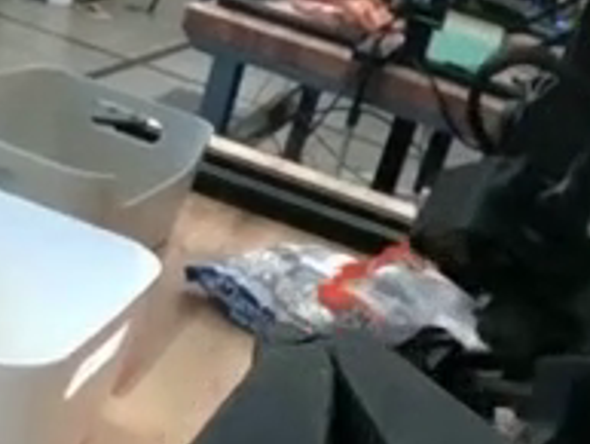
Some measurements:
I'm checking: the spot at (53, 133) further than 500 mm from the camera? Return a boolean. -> True
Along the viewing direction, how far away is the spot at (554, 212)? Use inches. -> Roughly 14.2 in.
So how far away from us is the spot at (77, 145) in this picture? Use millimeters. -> Its depth is about 696 mm.
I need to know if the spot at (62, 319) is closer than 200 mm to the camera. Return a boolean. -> False
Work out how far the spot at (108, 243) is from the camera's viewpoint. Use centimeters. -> It's 44.0 cm away.
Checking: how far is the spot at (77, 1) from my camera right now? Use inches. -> It's roughly 229.1 in from the lens.
